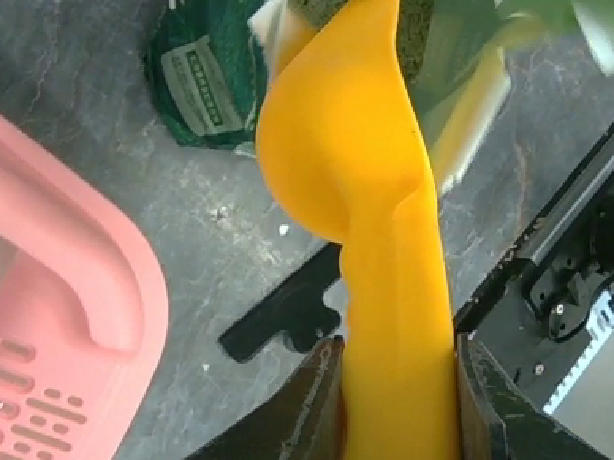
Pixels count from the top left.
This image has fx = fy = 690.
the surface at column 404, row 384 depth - 11.9 cm
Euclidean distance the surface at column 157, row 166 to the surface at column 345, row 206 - 26.7 cm
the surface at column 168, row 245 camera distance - 41.6 cm
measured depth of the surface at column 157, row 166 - 40.9 cm
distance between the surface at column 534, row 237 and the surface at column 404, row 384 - 46.0 cm
